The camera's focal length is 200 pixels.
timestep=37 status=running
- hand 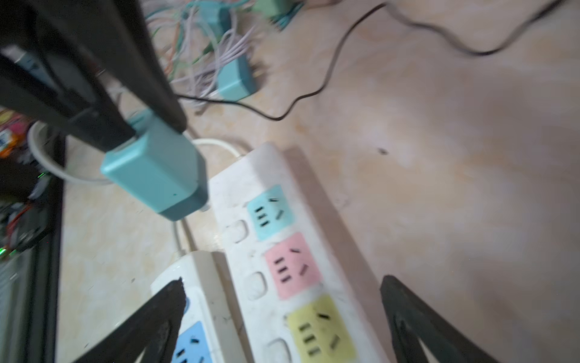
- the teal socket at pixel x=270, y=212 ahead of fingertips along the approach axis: 76 millimetres
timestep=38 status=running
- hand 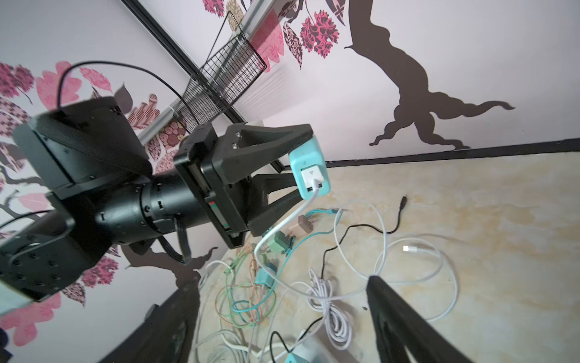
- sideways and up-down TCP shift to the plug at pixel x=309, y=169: Right: 23 millimetres, then up: 20 millimetres
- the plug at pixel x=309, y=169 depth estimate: 153 millimetres
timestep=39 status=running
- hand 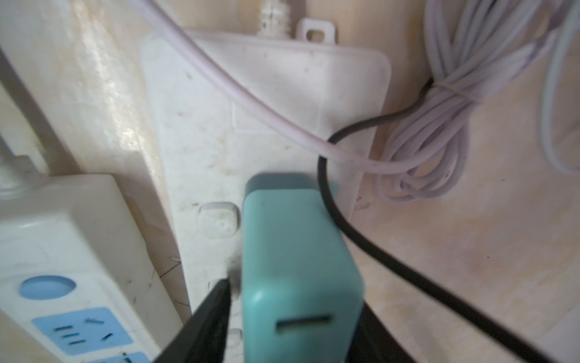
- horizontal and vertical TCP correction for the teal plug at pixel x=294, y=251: Right: 4 millimetres, then up: 52 millimetres
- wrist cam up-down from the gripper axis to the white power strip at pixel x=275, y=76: Up: 84 millimetres
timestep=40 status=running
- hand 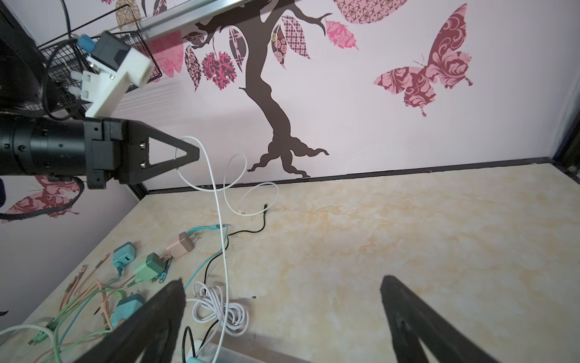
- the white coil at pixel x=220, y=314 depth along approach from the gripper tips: 136 millimetres
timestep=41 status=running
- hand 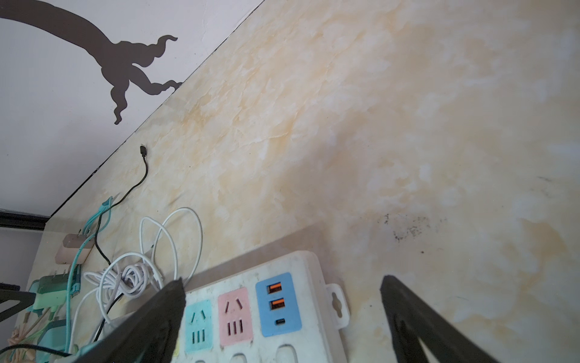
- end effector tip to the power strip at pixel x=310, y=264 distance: 62 millimetres
